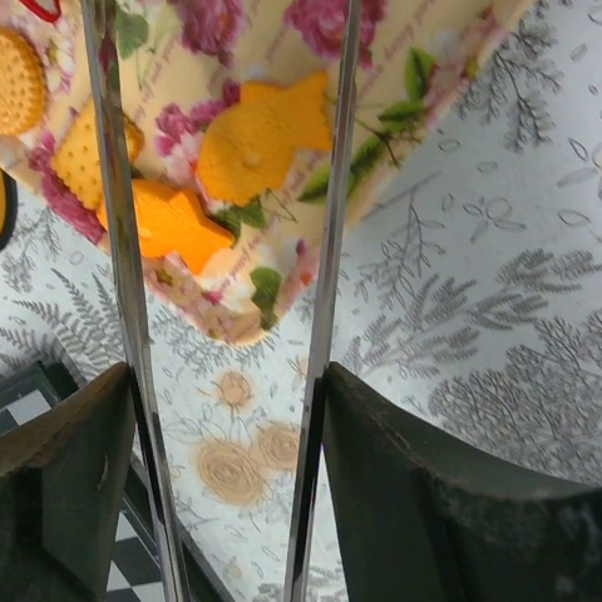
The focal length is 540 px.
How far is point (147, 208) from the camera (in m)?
0.233
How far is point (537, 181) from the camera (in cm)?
18.7
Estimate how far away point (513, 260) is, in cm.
20.0
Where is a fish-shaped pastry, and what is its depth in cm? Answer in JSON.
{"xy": [274, 124], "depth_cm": 20.0}
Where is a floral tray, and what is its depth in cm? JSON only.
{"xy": [196, 44], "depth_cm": 21.3}
